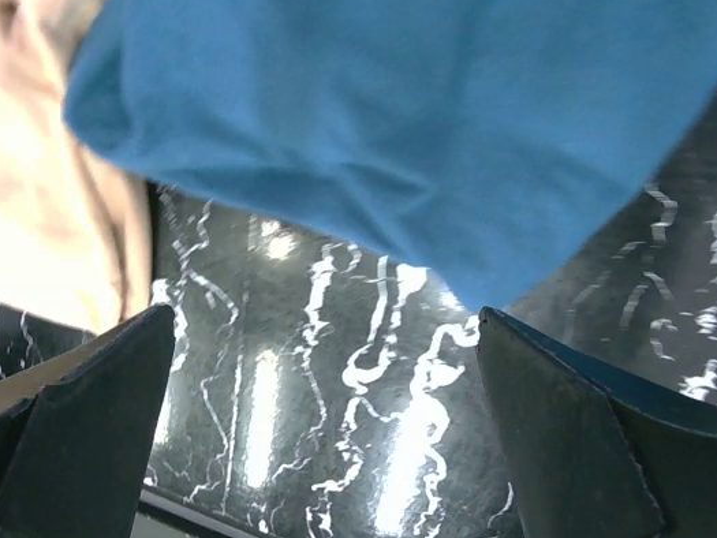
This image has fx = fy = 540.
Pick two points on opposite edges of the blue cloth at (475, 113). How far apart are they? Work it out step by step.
True size ≈ 25.2 cm
Opposite edges: (66, 113), (699, 113)
Apparent size = 699 − 66 = 633 px
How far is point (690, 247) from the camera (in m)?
0.227
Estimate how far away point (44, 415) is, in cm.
8.3
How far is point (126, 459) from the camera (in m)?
0.115
